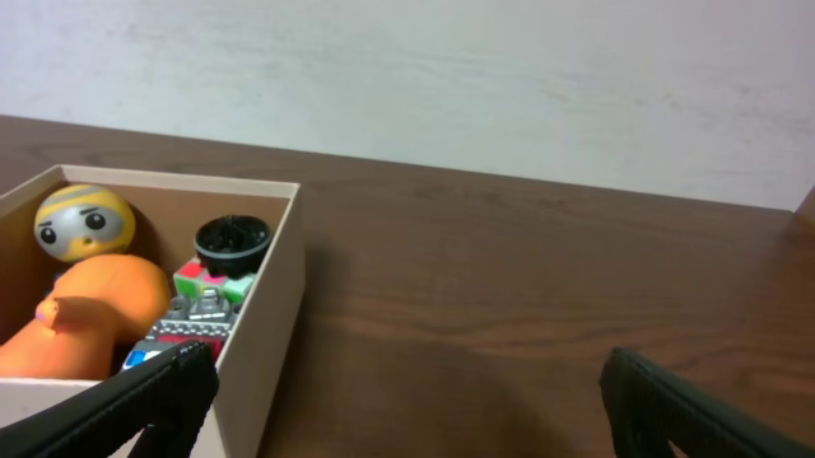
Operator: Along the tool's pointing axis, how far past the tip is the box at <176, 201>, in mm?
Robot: ~219 mm
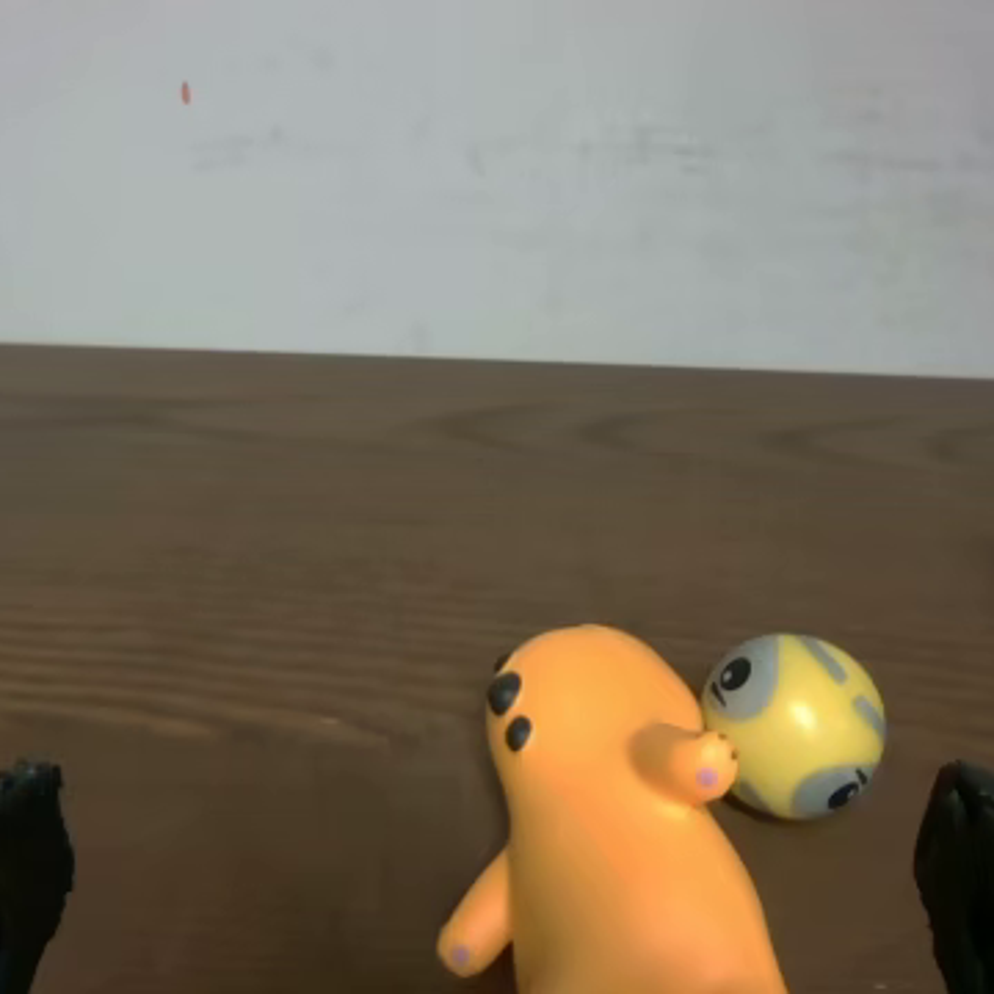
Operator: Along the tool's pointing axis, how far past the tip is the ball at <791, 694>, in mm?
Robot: ~148 mm
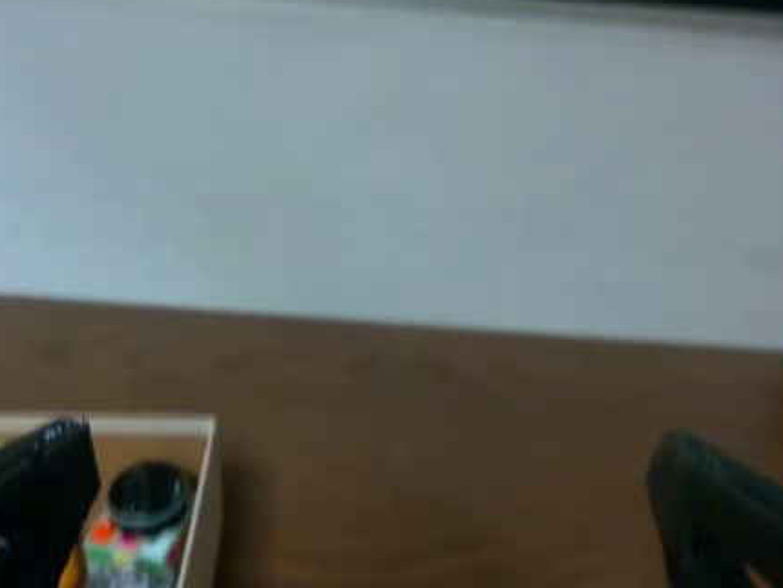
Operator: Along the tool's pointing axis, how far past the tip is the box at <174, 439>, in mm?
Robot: ~246 mm
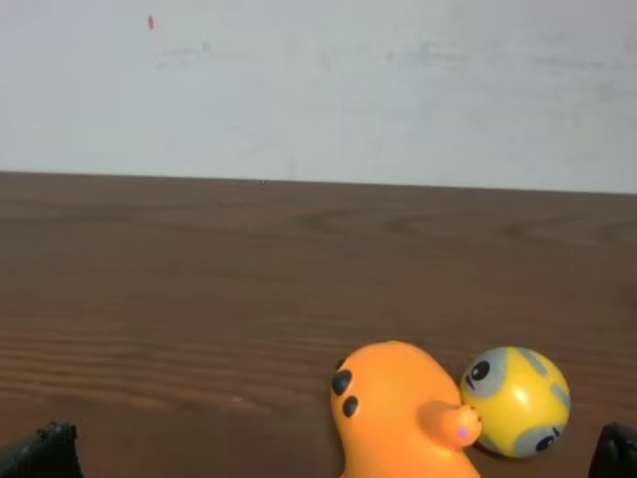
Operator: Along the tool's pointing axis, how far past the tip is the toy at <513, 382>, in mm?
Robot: ~155 mm
